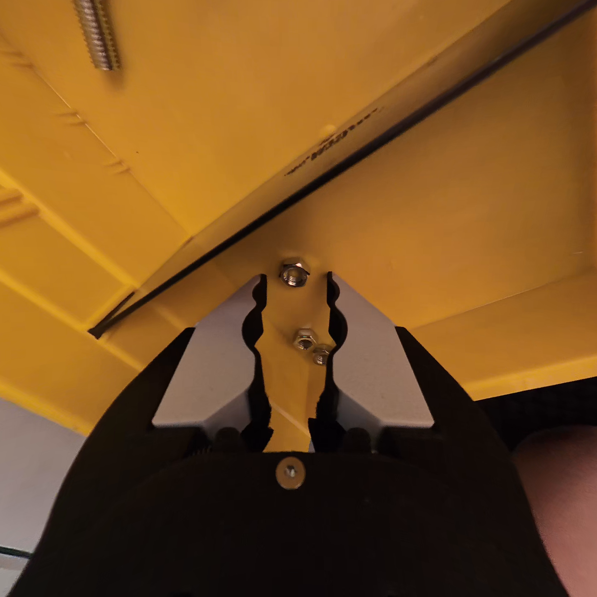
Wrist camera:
1. distance from point <202, 255> to point <33, 59> in centimeters?
My estimate is 12.8 centimeters.
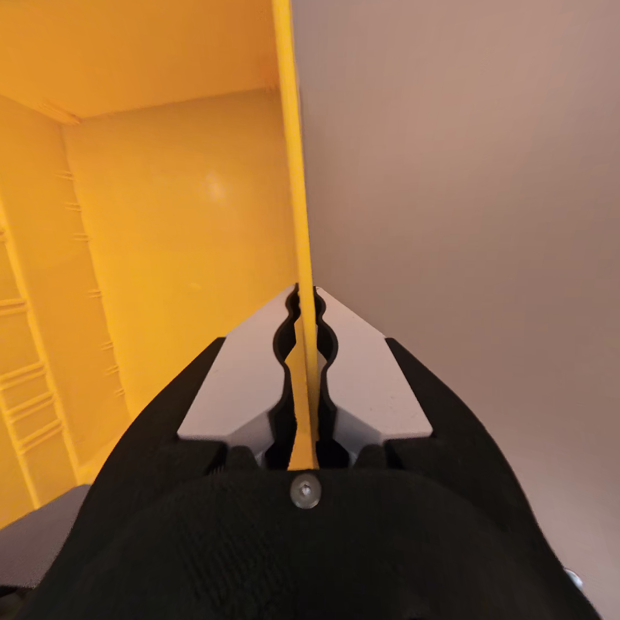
2. distance from point <531, 426> to point <531, 36> in centimeters?
My estimate is 25.3 centimeters.
